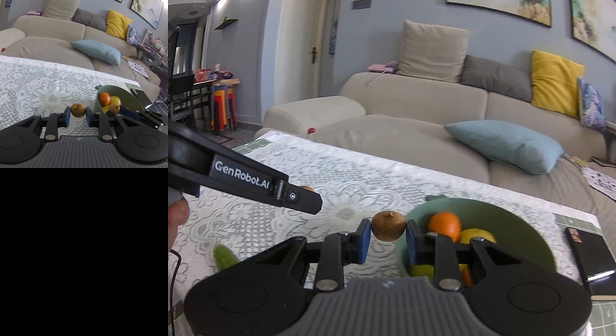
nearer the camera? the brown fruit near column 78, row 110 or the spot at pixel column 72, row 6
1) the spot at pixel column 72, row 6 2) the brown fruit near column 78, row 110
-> 2
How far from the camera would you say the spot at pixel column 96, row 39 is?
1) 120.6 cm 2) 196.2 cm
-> 1
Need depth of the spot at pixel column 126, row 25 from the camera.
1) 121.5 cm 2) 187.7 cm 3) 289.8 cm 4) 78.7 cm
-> 1
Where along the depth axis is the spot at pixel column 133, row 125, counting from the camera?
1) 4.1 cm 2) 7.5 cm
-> 2
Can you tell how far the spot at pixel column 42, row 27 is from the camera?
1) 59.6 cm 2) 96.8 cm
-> 2
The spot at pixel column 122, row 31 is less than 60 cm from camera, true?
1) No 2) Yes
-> 1
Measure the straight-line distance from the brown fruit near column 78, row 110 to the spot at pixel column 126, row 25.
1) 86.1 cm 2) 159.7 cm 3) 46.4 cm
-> 2
